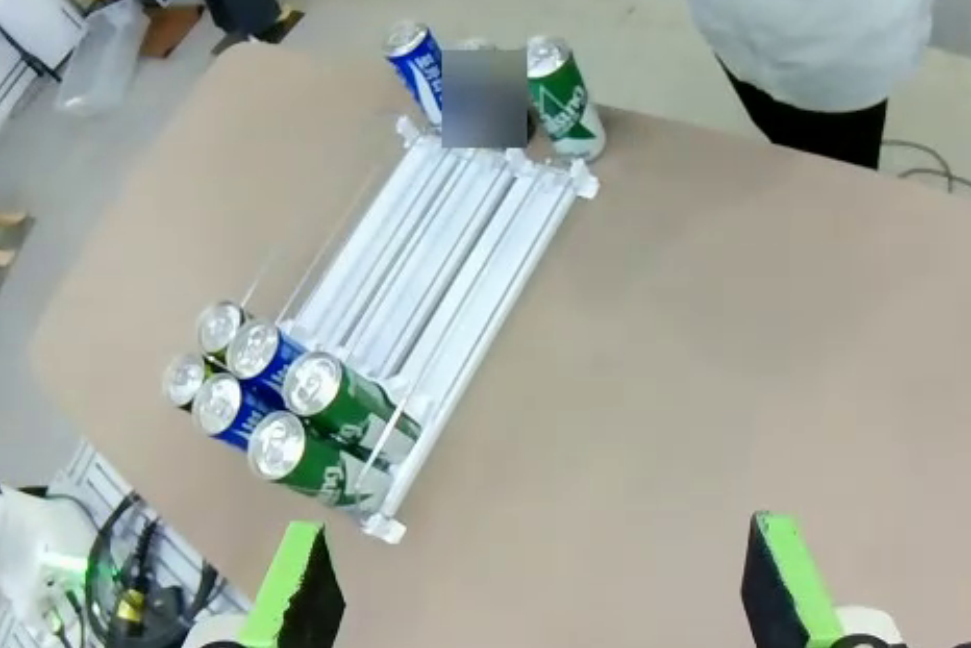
<question>i need the depth for the green can at (571, 121)
A. 450 millimetres
B. 681 millimetres
C. 297 millimetres</question>
<answer>B</answer>
<question>How broad is the green can at (571, 121)?
A. 51 millimetres
B. 74 millimetres
C. 34 millimetres
D. 109 millimetres</question>
<answer>A</answer>
<question>Estimate depth: the white three-lane rack at (411, 303).
A. 2981 millimetres
B. 1457 millimetres
C. 348 millimetres
D. 712 millimetres</question>
<answer>D</answer>
